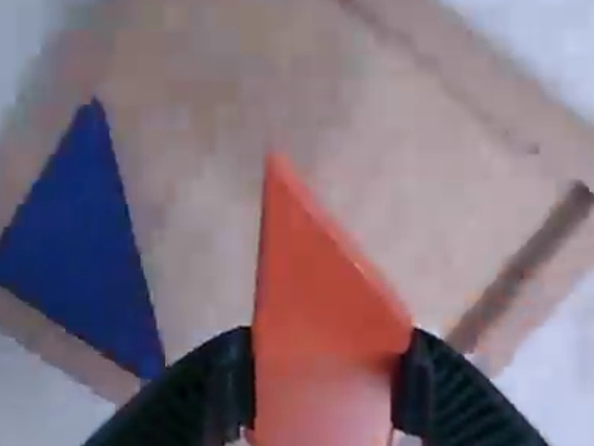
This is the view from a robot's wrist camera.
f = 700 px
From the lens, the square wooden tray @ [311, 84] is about 153 millimeters away.
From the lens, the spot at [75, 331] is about 170 millimeters away.
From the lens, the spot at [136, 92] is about 156 millimeters away.
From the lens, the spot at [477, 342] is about 165 millimeters away.
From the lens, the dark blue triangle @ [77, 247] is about 165 millimeters away.
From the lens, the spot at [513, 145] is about 152 millimeters away.
